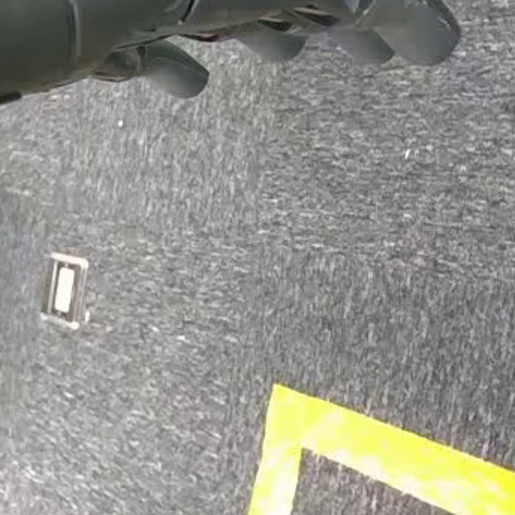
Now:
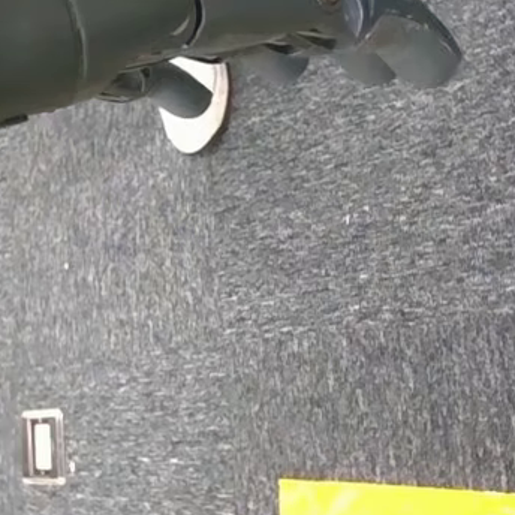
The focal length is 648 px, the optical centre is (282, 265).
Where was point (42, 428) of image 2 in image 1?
[67, 273]
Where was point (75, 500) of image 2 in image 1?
[84, 347]
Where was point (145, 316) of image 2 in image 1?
[185, 194]
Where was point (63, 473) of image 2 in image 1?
[78, 319]
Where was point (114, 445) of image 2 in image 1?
[130, 307]
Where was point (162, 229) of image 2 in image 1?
[221, 112]
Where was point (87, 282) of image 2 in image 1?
[137, 145]
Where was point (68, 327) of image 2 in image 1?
[109, 183]
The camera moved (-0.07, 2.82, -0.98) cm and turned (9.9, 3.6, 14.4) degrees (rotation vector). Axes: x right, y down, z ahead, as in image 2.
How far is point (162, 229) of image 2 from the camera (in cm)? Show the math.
Same point in image 1: (221, 112)
Lens distortion: small
With the camera's turn undone = (221, 112) rotated by (-9.9, -3.6, -14.4) degrees = (160, 249)
Shift in y = 249 - 229 = 20 px
Pixels from centre = 249 - 265 = -16 px
Depth = (focal length · move down - pixels from centre · move ahead) / shift = (648 · 2.82 - (-16) · (-0.98)) / 20 = (1827.36 - 15.68) / 20 = 1811.68 / 20 = 90.6 cm
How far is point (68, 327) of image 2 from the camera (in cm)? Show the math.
Same point in image 1: (109, 183)
Lens distortion: small
With the camera's turn undone = (109, 183) rotated by (-9.9, -3.6, -14.4) degrees = (64, 345)
Shift in y = 345 - 327 = 18 px
Pixels from centre = 345 - 265 = 80 px
Depth = (focal length · move down - pixels from centre · move ahead) / shift = (648 · 2.82 - 80 · (-0.98)) / 18 = (1827.36 - (-78.4)) / 18 = 1905.76 / 18 = 105.9 cm
